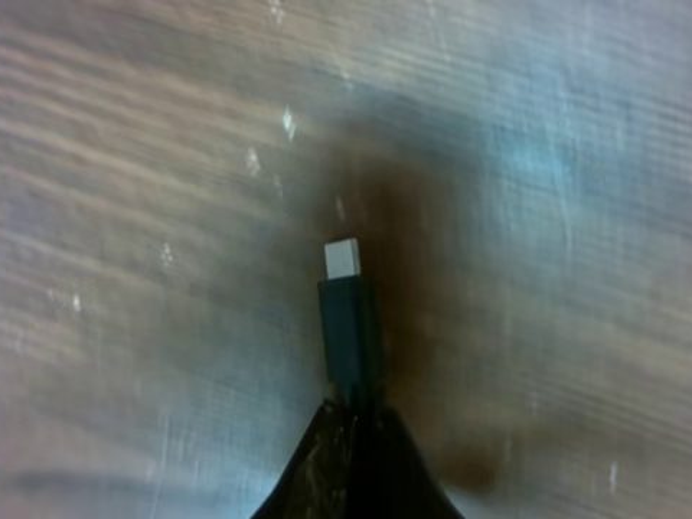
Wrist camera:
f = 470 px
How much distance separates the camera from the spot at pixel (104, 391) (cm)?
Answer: 11.0 cm or so.
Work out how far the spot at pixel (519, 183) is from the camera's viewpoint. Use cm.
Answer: Approximately 9.1 cm.
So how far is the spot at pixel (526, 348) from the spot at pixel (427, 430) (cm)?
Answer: Looks like 2.7 cm.
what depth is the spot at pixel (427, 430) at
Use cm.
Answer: Depth: 9.9 cm.
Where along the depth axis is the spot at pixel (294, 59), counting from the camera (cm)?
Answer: It's roughly 9.5 cm from the lens.
